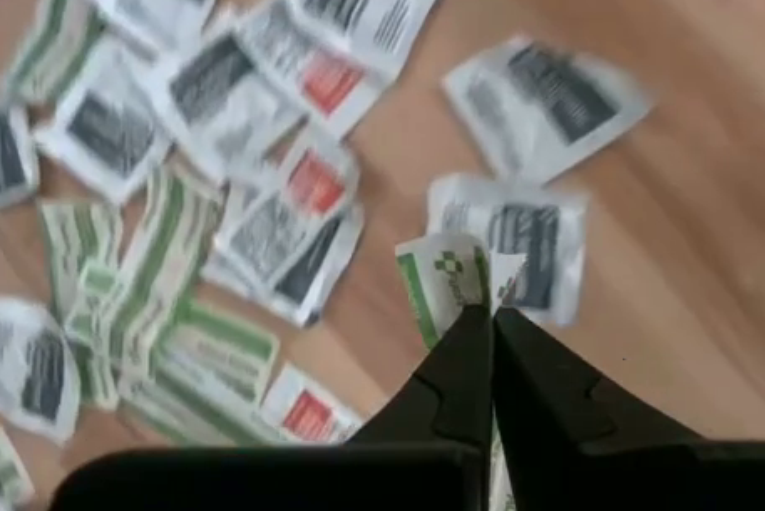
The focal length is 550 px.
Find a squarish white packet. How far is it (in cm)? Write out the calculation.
Location: (548, 104)
Endpoints: (477, 142), (601, 60)
Apparent span = sqrt((601 - 477)^2 + (142 - 60)^2) = 149 px
Actual span: about 4.9 cm
Distance = focal length * actual span / apparent span = 550 * 4.9 / 149 = 18.1 cm
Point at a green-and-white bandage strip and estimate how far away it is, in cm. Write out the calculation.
Location: (169, 243)
Endpoints: (121, 367), (192, 177)
Apparent span = sqrt((192 - 121)^2 + (367 - 177)^2) = 203 px
Actual span: about 8.1 cm
Distance = focal length * actual span / apparent span = 550 * 8.1 / 203 = 21.9 cm
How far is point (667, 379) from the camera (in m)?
0.177
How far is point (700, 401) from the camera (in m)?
0.175
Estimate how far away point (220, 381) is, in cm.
20.7
